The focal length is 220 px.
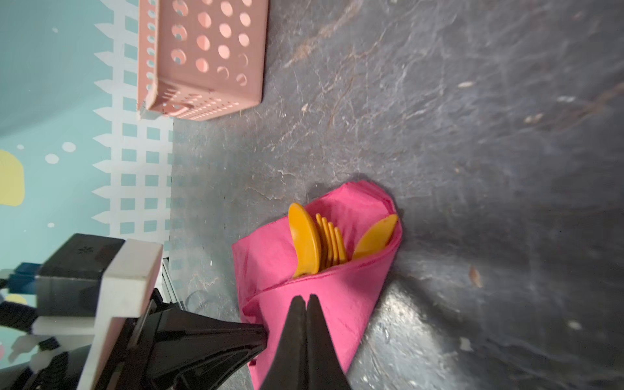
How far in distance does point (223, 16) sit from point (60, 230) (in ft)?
2.120

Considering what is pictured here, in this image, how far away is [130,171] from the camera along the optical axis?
0.575 meters

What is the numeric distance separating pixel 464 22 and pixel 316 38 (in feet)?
0.297

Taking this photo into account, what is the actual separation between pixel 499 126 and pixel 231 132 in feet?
0.802

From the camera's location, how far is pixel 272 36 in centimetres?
19.2

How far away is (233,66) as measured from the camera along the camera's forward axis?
17.8cm

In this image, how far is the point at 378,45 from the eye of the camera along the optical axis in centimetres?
11.3

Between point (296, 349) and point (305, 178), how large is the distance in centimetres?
10.4

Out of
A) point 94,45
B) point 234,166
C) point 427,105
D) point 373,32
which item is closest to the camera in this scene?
point 427,105

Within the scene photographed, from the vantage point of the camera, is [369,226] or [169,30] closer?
[369,226]

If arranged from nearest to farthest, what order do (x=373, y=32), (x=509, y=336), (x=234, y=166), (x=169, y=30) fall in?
(x=509, y=336) → (x=373, y=32) → (x=169, y=30) → (x=234, y=166)

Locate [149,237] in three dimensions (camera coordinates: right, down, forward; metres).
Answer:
(-0.445, 0.133, 0.618)

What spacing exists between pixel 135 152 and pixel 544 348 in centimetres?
74.3

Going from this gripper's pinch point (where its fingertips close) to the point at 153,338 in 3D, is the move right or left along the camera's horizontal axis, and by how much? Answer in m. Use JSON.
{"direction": "left", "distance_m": 0.108}

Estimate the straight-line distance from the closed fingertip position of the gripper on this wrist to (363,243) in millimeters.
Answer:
41

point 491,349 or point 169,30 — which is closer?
point 491,349

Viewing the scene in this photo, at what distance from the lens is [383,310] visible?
10.9cm

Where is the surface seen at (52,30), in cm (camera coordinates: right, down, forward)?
(-54.3, -31.3, 46.4)

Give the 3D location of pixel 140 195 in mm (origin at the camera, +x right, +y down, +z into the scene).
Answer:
(-451, 22, 594)

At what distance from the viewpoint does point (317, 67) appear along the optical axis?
147 mm

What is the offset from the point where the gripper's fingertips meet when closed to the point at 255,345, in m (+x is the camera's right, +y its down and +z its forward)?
(-0.040, 0.070, 0.083)

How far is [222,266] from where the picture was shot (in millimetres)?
277

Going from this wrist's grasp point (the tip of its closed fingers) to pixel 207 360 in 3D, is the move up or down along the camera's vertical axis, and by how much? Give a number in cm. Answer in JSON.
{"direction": "down", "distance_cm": 6.7}

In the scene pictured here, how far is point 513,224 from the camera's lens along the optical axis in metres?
0.074

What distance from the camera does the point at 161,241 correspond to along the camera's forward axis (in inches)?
25.14

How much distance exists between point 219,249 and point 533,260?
291mm
